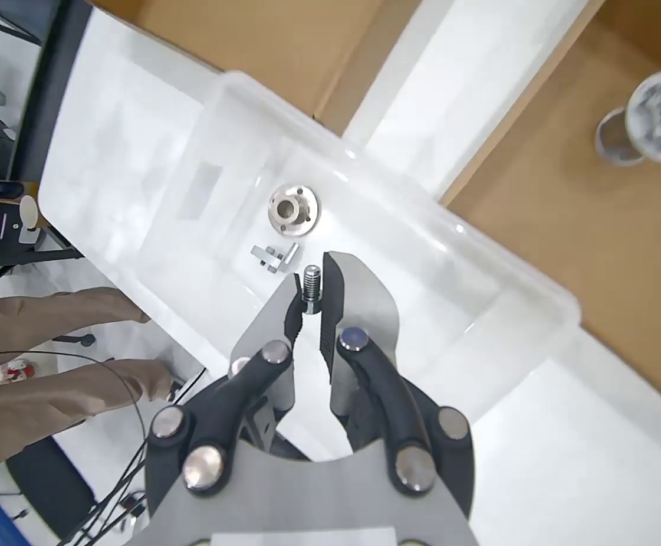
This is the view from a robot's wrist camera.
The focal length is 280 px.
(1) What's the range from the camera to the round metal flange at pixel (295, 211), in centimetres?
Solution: 27.8 cm.
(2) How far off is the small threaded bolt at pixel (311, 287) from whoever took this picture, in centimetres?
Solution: The camera is 11.7 cm from the small threaded bolt at pixel (311, 287).
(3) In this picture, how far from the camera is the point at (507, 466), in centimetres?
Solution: About 29.2 cm from the camera.
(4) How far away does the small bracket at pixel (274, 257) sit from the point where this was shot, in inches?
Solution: Maybe 12.0 in.
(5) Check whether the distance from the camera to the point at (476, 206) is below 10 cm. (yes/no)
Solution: no
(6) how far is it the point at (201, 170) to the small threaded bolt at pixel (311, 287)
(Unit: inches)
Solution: That's roughly 7.3 in.
